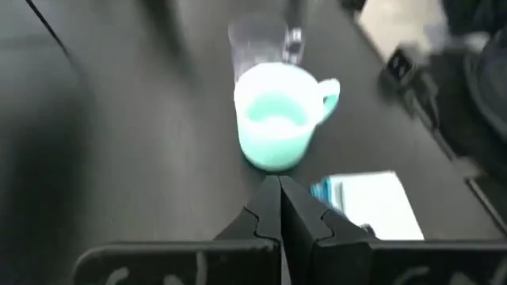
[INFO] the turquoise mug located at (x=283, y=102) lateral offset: right 0.018 m
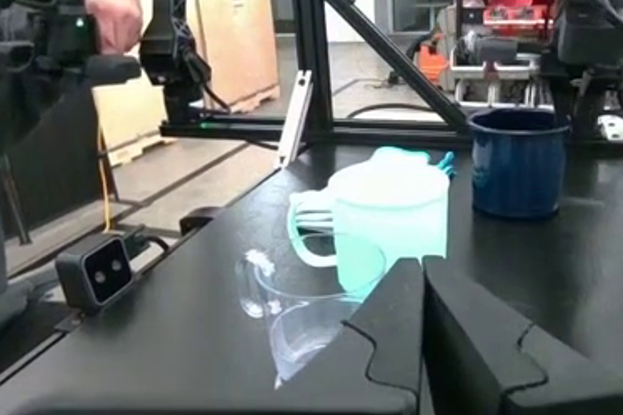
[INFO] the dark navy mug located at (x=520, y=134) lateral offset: right 0.130 m
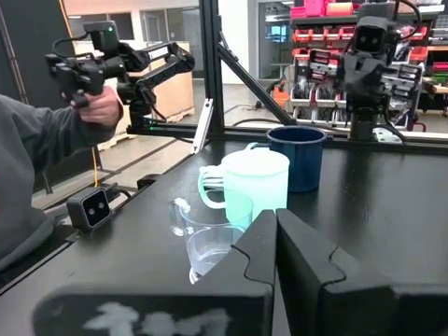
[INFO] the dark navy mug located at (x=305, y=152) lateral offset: right 0.083 m
